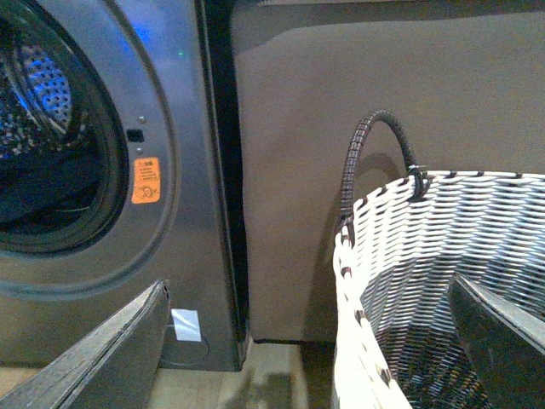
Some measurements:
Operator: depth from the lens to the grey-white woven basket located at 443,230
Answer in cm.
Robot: 42.2
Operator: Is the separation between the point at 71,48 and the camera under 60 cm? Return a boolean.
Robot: True
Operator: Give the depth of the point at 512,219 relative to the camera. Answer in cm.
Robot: 41.1
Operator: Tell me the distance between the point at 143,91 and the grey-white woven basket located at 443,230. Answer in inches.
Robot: 15.5
